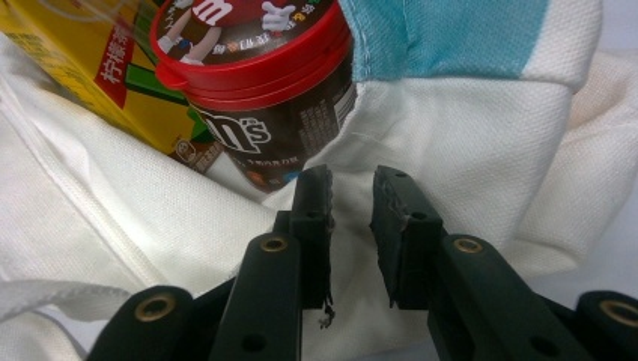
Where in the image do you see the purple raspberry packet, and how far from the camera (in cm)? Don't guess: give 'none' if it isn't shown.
none
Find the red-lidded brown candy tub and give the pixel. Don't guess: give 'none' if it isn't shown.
(262, 98)
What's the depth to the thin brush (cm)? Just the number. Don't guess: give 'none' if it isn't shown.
none
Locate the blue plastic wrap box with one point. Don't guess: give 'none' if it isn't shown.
none
